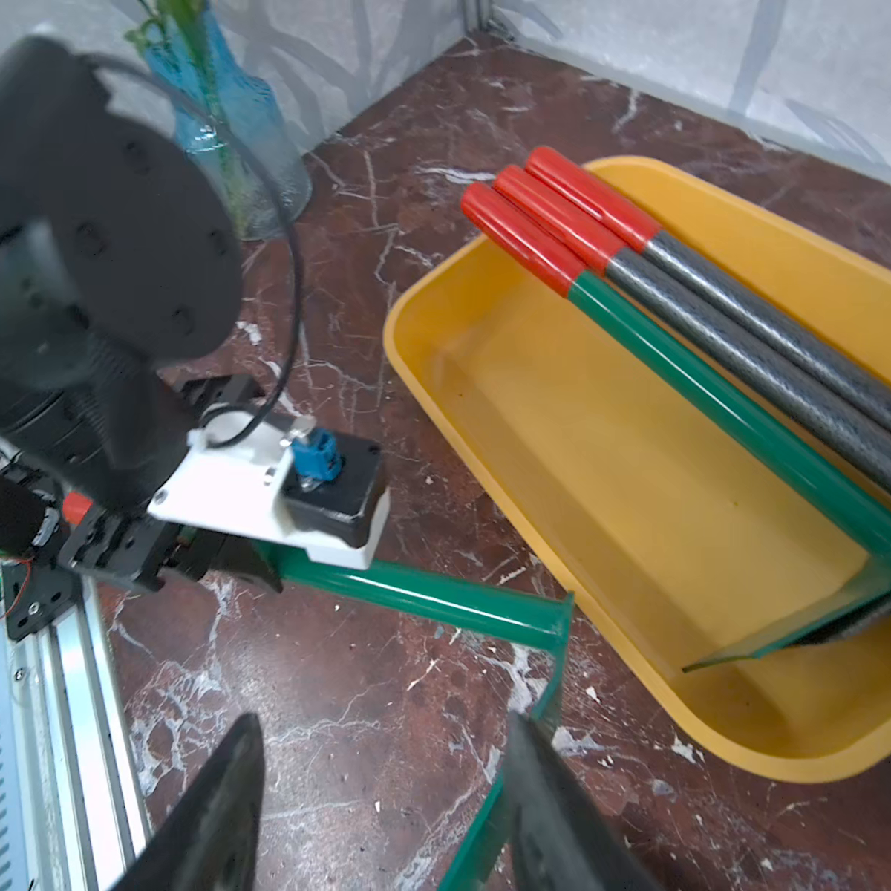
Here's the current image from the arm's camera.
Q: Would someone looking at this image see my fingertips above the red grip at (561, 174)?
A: no
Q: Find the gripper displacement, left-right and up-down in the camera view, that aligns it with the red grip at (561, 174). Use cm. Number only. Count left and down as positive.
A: (-13.1, -9.2)
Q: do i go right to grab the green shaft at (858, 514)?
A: yes
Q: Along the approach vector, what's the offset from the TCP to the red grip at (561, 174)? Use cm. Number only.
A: 35.4
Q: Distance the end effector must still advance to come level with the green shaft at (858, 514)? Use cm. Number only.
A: 16.5
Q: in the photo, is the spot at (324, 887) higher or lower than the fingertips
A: lower
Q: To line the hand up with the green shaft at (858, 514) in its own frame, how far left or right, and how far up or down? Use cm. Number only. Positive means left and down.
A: (-25.6, 6.2)
